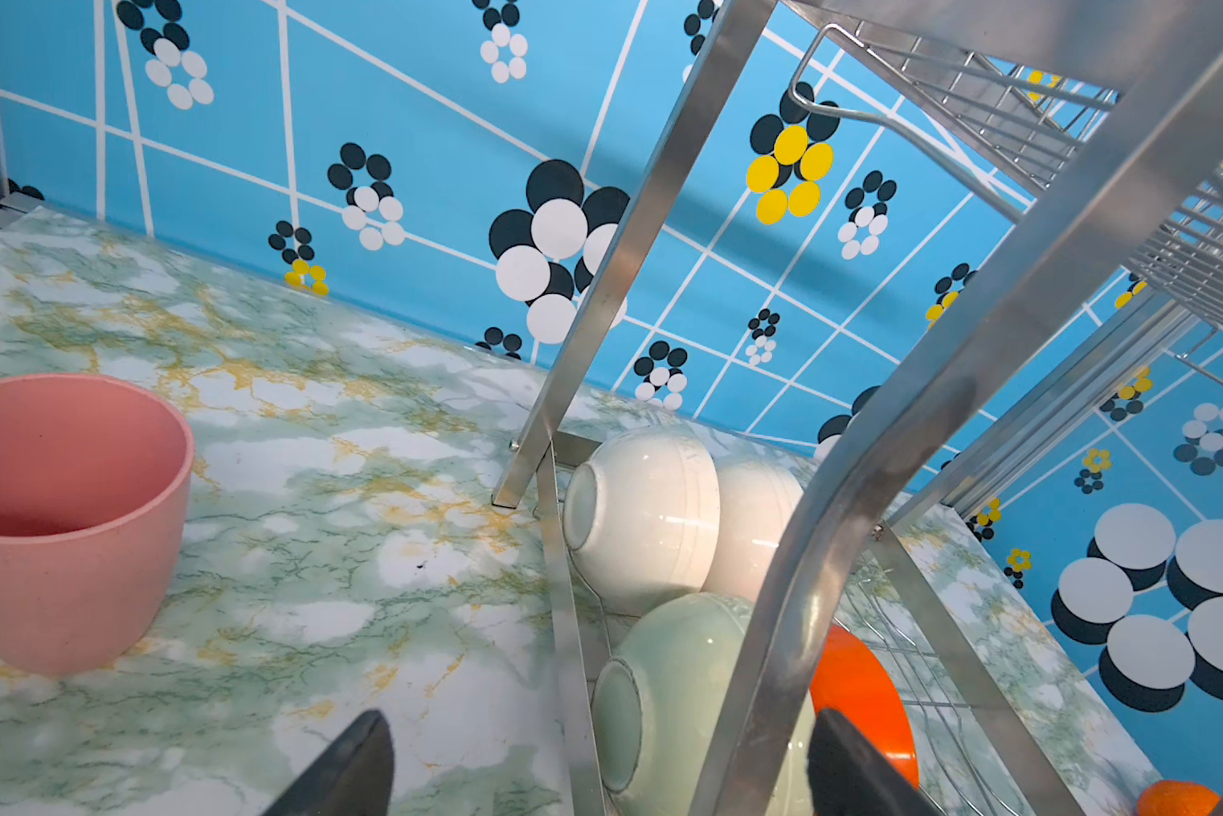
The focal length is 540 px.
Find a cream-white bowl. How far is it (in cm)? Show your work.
Pixel: (642, 498)
Opposite edges: (570, 548), (718, 489)
Apparent size = sqrt((718 - 570)^2 + (548 - 489)^2) = 159 px
Real size ≈ 9.3 cm
Depth = focal length * real size / apparent size = 540 * 9.3 / 159 = 31.6 cm
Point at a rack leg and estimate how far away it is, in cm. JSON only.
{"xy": [696, 127], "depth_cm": 27.2}
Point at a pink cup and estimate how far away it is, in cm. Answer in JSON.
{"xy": [37, 472], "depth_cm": 22.7}
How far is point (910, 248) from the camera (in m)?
0.638
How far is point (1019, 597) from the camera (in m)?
0.740
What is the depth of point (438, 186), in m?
0.504
